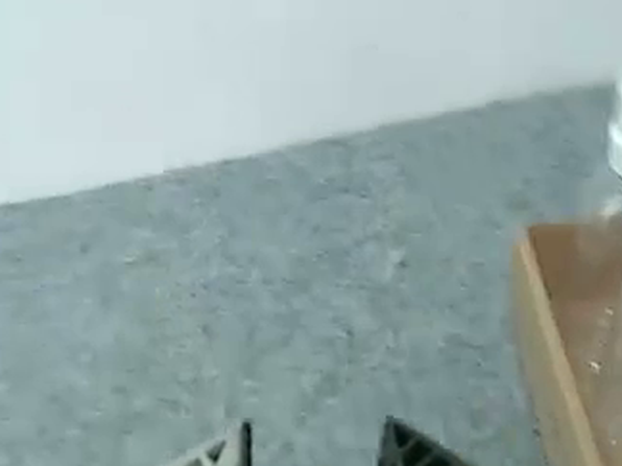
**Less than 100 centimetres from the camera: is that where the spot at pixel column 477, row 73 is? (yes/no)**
yes

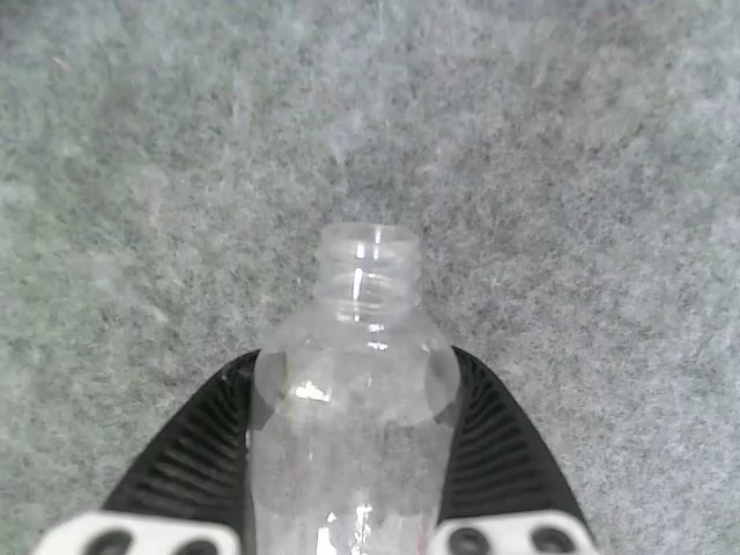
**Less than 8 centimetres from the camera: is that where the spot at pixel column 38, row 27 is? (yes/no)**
no

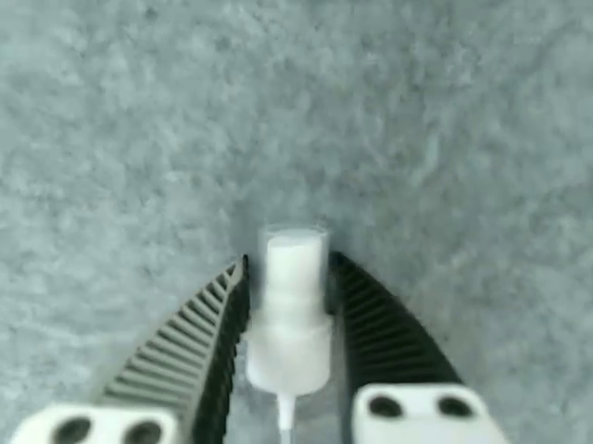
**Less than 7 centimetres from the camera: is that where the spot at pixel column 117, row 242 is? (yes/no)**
no

